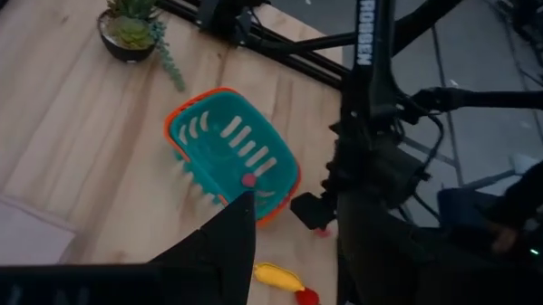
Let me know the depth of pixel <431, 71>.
Approximately 2.755 m.
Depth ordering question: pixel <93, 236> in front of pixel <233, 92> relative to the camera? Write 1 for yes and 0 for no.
1
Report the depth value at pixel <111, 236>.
Approximately 0.449 m.
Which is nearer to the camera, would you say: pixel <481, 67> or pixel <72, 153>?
Pixel <72, 153> is closer to the camera.
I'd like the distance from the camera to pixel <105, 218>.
Depth: 0.455 m.
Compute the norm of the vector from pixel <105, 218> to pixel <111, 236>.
Close to 0.030 m.
